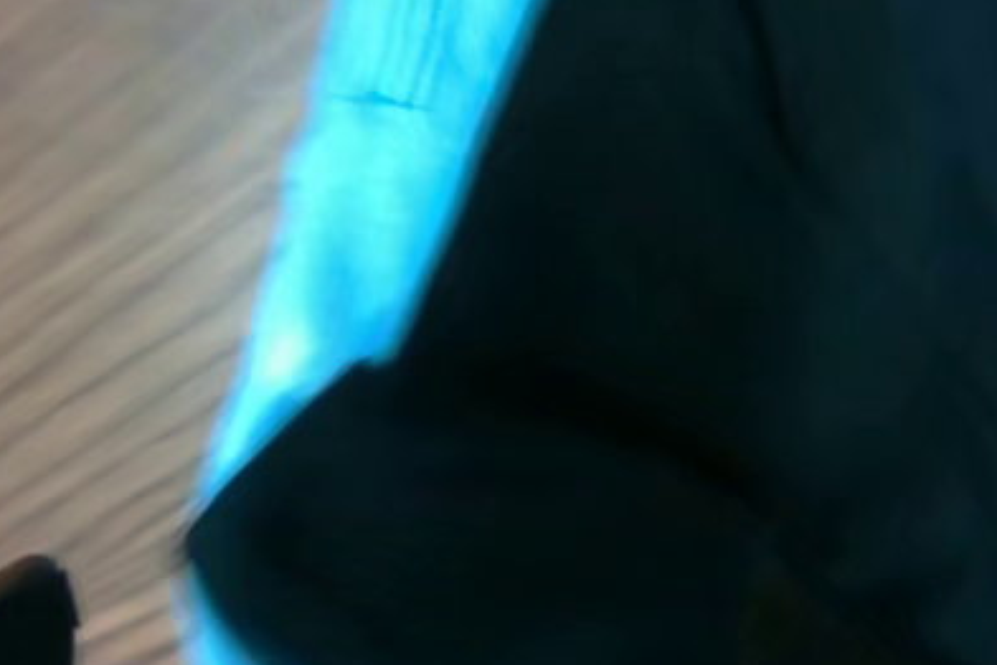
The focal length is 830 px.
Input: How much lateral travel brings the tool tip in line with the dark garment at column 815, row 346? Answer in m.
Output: right 0.078 m
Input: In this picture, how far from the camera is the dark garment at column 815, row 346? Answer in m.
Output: approx. 0.156 m
